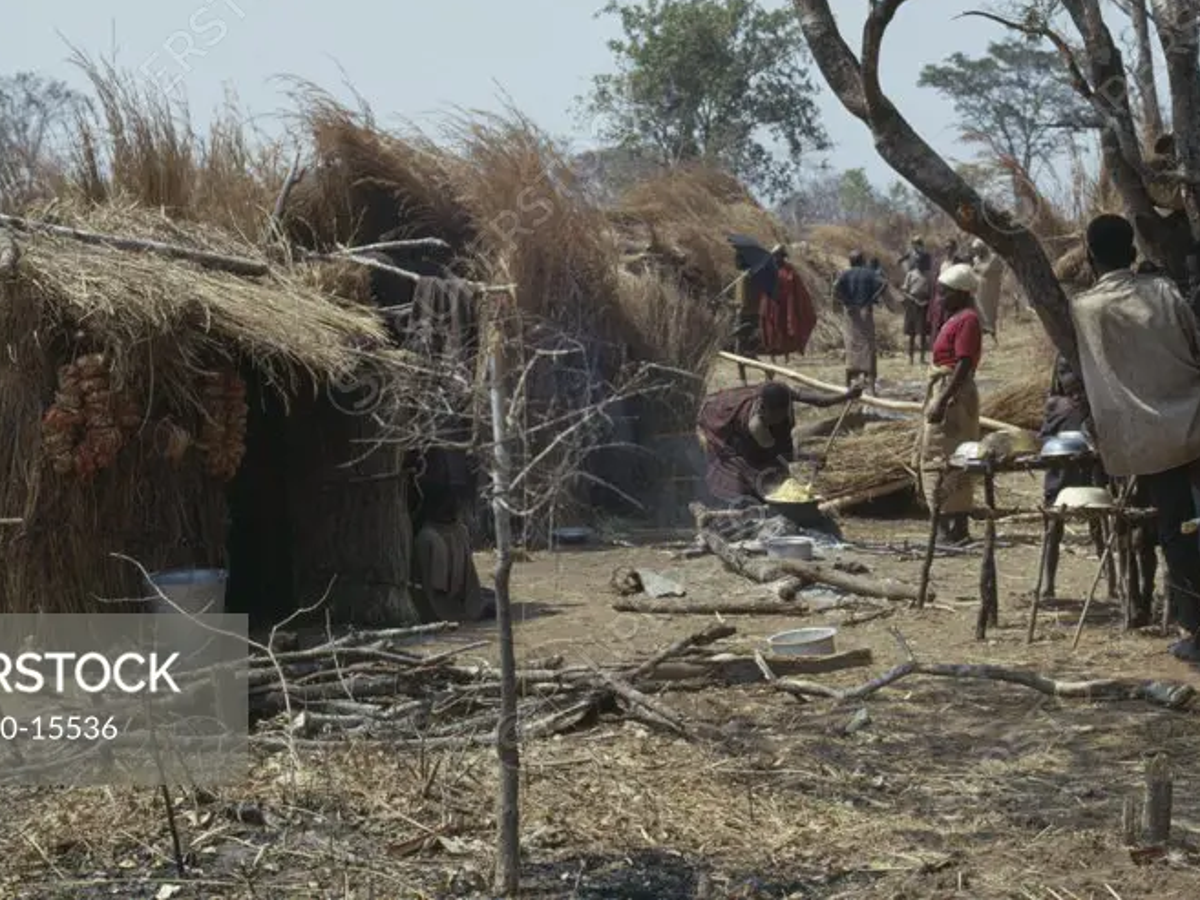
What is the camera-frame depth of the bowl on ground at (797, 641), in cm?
745.3
